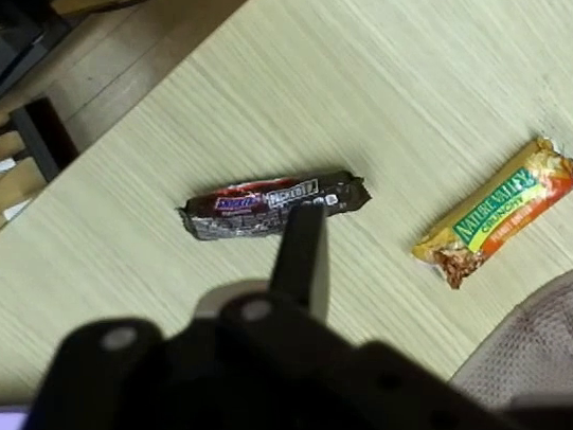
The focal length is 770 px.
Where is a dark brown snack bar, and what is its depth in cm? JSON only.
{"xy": [245, 209], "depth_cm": 52.3}
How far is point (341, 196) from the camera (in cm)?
51.8
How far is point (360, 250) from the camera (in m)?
0.558
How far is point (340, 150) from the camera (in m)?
0.541
